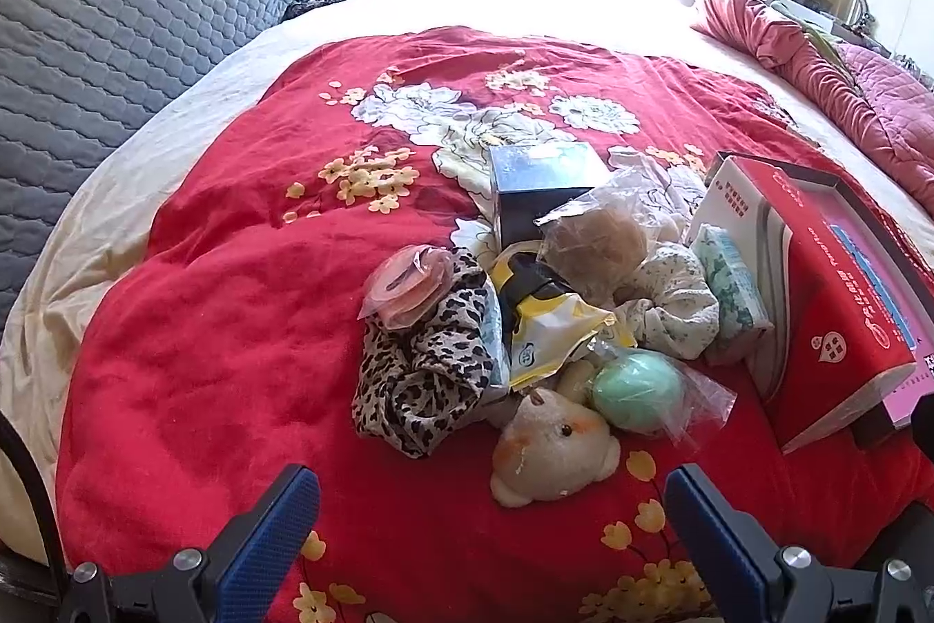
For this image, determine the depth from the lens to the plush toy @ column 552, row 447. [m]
That's 0.180 metres.
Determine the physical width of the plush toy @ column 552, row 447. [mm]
Something like 50 millimetres.
